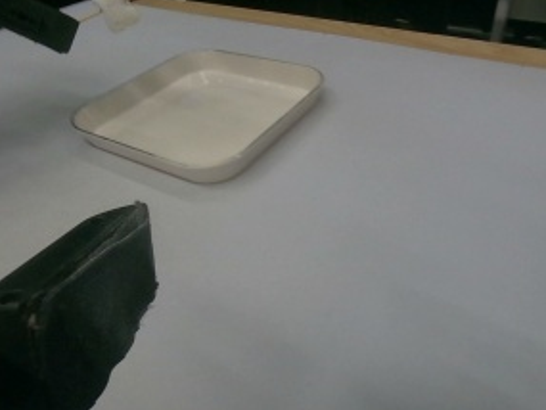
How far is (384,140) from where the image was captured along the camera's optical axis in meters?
0.28

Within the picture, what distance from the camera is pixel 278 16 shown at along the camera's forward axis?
567mm

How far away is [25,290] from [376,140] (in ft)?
0.82

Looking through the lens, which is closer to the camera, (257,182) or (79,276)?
(79,276)

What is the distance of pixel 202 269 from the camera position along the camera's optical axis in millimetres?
215

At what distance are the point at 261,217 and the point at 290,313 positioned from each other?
0.07 meters

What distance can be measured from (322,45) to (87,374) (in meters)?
0.41

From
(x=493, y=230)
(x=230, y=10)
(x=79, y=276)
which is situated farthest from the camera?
(x=230, y=10)

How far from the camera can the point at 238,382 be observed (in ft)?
0.55

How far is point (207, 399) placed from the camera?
164 millimetres

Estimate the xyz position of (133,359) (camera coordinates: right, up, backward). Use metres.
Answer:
(-0.058, -0.065, -0.181)

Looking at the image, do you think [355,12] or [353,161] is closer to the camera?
[353,161]

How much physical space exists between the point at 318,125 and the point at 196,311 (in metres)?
0.17

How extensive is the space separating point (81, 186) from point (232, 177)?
3.89 inches

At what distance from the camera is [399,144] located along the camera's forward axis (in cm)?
27.5

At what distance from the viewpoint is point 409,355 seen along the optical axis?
6.48 inches

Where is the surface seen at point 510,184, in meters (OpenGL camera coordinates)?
(0.140, 0.012, -0.232)

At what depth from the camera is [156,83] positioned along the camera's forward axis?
14.43 inches

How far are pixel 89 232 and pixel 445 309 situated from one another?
6.04 inches

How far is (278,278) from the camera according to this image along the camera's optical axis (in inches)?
8.00

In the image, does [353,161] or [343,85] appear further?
[343,85]

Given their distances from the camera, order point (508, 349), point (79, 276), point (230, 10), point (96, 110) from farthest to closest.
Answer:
1. point (230, 10)
2. point (96, 110)
3. point (508, 349)
4. point (79, 276)

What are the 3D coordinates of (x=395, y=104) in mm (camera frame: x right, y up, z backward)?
(96, 78, -315)
